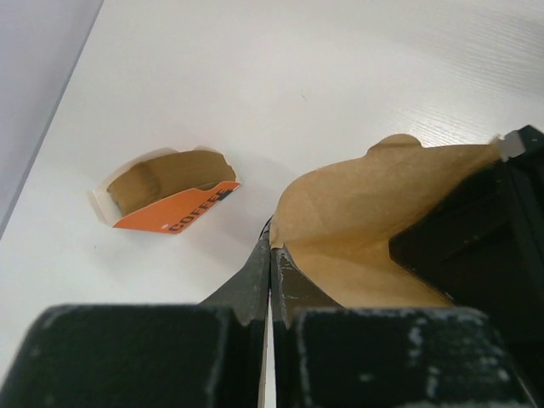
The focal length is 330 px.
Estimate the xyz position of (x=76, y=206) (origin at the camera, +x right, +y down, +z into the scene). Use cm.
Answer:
(-32.8, 0.0, 54.6)

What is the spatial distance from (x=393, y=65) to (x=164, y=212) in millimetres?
354

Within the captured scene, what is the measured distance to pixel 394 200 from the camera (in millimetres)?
152

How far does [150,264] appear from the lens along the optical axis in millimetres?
509

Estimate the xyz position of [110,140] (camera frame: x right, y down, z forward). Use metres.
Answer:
(-0.267, -0.107, 0.536)

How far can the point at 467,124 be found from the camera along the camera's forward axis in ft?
1.354

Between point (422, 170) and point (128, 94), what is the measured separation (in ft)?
1.711

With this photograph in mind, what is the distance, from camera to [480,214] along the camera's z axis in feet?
0.432

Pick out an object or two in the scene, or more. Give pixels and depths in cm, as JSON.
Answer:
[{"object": "orange packet", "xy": [170, 201], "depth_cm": 39.7}, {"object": "coffee filter", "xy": [373, 200], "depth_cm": 15.4}, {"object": "white table", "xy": [357, 59], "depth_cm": 44.9}]

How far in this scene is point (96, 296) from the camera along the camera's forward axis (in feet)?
1.736

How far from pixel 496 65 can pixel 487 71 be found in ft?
0.042

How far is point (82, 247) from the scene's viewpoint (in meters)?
0.540

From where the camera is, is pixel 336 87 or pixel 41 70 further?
pixel 41 70

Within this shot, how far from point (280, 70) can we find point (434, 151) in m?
0.389

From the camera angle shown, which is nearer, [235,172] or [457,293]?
[457,293]

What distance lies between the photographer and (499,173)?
11.1 cm

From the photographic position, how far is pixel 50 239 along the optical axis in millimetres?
556

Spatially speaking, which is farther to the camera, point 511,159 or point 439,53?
point 439,53
